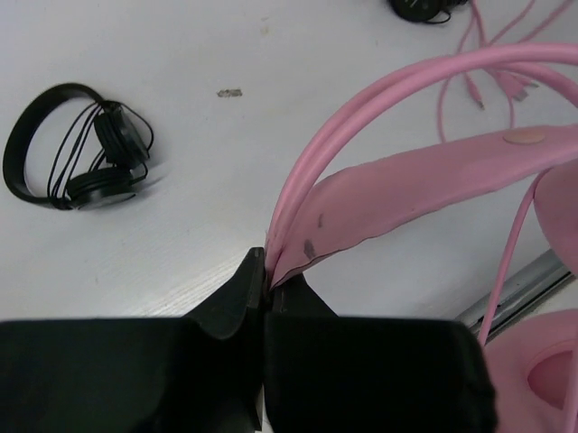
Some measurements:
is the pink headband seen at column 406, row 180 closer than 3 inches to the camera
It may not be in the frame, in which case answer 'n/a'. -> No
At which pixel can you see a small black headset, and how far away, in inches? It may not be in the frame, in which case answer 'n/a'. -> column 79, row 159, 16.8 inches
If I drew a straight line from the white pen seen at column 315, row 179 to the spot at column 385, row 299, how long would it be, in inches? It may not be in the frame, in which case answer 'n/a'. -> n/a
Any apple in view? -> No
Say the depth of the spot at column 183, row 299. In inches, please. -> 16.2 inches
